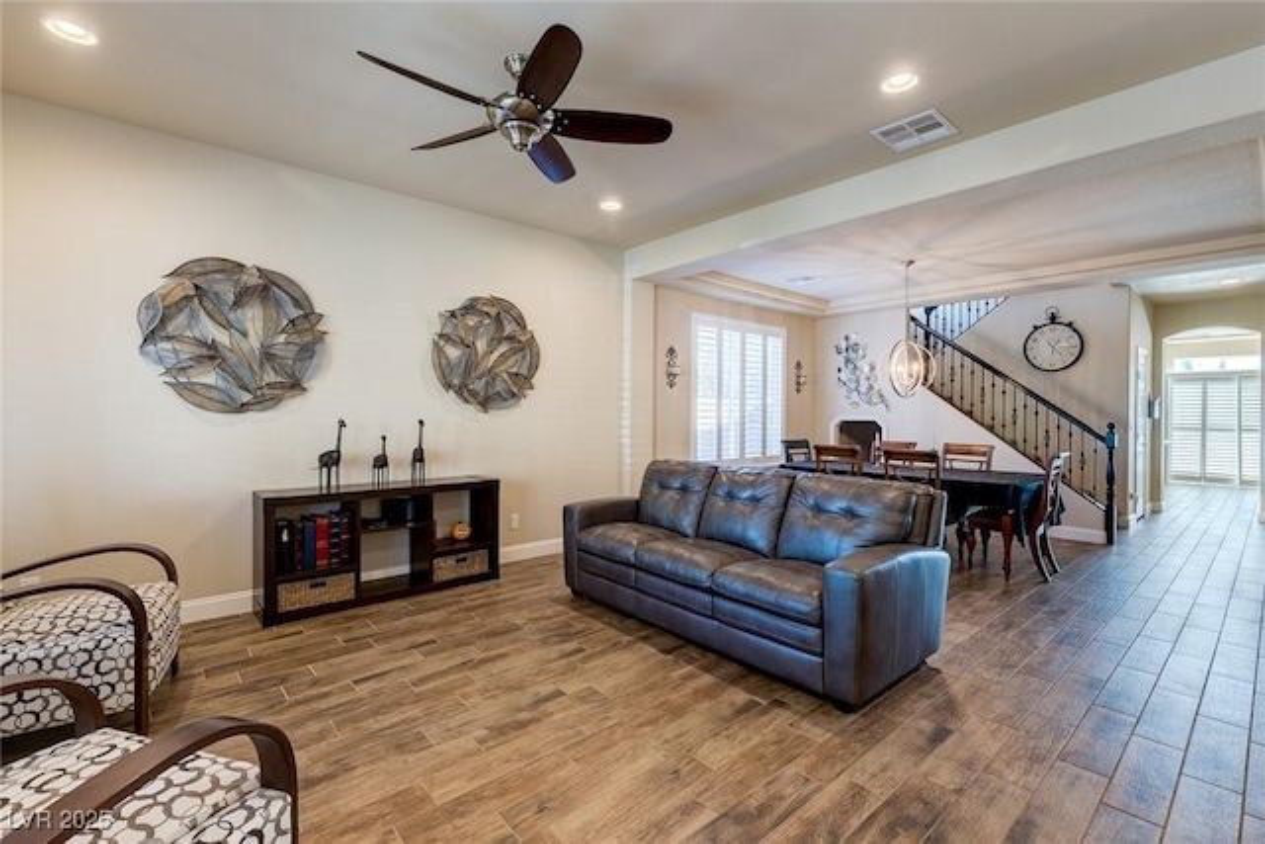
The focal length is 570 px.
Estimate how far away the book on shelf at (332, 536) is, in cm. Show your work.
Endpoints: (332, 511), (331, 565)
True size ≈ 37.1 cm
Apparent size = √((332 - 331)² + (565 - 511)²) = 54 px
Depth = focal length × true size / apparent size = 570 × 37.1 / 54 = 391.6 cm
